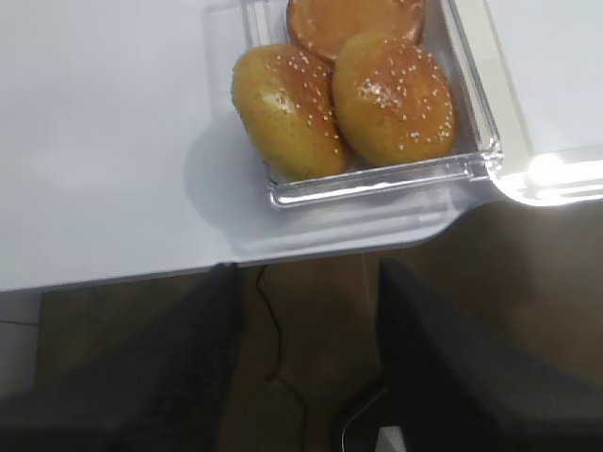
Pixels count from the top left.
Can you estimate how far the surface at x=451, y=217 is from the surface at x=435, y=357 in centimeters? Just the number. 24.0
The surface at x=212, y=354 or the surface at x=449, y=42: which one is farther away from the camera? surface at x=449, y=42
How far off is the surface at x=435, y=357 from whoever took this picture in centimeters? Just the number. 7.5
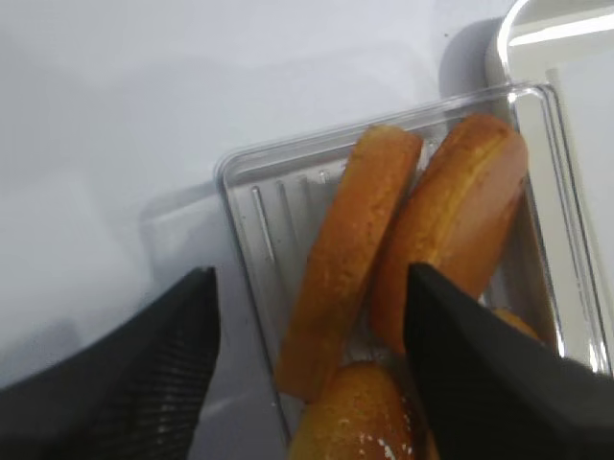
Can you estimate how far the surface at x=182, y=112 is from the surface at x=4, y=280 in centimeters? Just the number. 9.9
The surface at x=444, y=353 or the surface at x=419, y=423: which one is farther away from the camera? surface at x=419, y=423
How far off is the surface at x=4, y=280 from whoever took this picture in centimeters? Just the number. 19.2
